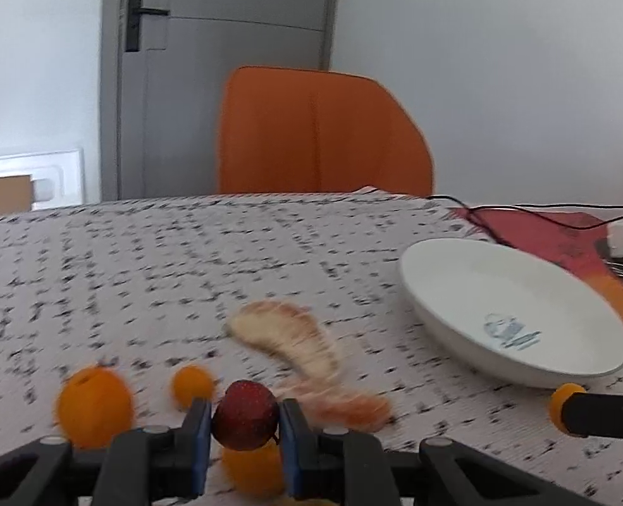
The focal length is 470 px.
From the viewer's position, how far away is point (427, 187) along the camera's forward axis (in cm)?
94.9

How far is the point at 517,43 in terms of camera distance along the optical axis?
1.014m

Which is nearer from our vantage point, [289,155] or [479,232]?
[479,232]

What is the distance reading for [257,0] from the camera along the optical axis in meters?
1.598

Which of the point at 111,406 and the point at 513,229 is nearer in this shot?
the point at 111,406

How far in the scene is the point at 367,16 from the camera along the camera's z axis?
61.27 inches

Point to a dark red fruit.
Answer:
[246, 414]

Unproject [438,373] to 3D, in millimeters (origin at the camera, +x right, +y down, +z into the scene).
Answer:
(87, 79, 304)

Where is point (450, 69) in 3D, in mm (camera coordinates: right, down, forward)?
(408, -528, 1247)

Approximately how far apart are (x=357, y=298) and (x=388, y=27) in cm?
136.9

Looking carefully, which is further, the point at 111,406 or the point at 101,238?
the point at 101,238

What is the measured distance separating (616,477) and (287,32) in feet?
5.904

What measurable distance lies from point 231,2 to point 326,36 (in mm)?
411

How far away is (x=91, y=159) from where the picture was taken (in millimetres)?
1567

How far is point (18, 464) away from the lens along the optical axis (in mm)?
72

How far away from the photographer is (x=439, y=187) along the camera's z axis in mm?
1348

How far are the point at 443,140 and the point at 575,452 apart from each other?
1.177m

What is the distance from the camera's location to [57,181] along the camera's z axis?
1.520 metres

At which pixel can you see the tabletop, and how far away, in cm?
[63, 288], 33.1 cm
